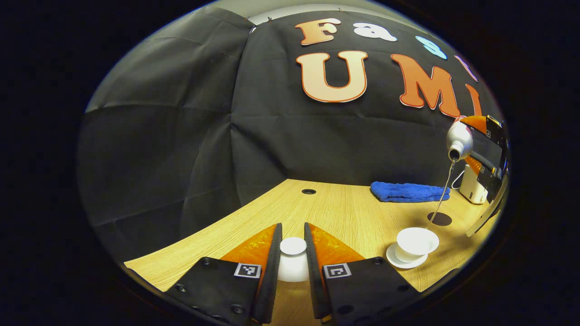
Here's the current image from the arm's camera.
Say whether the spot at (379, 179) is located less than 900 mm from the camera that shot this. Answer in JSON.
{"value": true}
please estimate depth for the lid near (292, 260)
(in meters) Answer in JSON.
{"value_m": 0.085}
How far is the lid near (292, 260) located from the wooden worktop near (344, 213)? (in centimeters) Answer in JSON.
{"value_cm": 35.1}
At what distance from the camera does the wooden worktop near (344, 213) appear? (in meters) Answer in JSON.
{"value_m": 0.388}
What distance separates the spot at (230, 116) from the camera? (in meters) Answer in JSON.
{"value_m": 0.617}
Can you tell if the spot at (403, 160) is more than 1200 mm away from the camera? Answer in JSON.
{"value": false}
